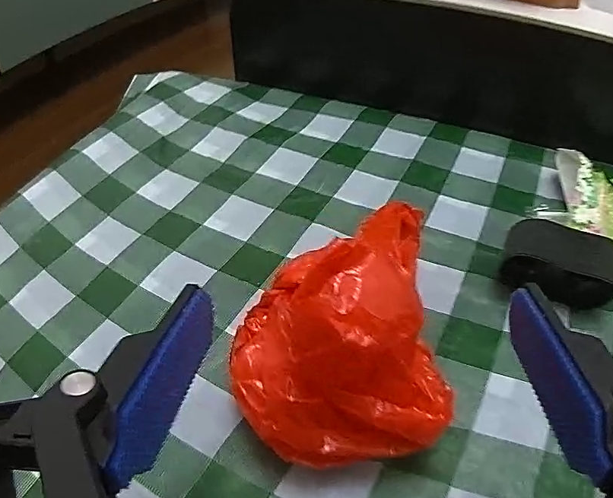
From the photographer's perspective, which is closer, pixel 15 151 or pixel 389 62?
pixel 389 62

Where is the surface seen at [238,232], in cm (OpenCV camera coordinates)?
(-4.0, -0.9, 27.2)

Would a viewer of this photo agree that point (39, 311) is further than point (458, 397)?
Yes

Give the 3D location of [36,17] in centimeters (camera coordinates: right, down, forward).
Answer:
(-69.3, -52.7, 91.8)

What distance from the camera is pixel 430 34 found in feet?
1.007

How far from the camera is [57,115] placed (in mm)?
1074

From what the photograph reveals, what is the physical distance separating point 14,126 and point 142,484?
44.63 inches

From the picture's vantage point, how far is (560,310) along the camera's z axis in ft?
0.703

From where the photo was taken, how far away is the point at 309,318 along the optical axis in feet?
0.406

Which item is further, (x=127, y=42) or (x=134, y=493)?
(x=127, y=42)

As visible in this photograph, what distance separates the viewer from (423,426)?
0.458 feet

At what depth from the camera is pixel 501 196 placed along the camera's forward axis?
28.0cm

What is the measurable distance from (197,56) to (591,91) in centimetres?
130.7

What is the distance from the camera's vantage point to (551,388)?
8.5 centimetres

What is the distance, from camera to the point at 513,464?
16.3cm

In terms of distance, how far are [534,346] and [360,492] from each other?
0.103 meters

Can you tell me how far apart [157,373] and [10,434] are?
0.034 meters

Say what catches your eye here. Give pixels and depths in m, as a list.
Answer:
- orange bag (340, 347): 0.121 m
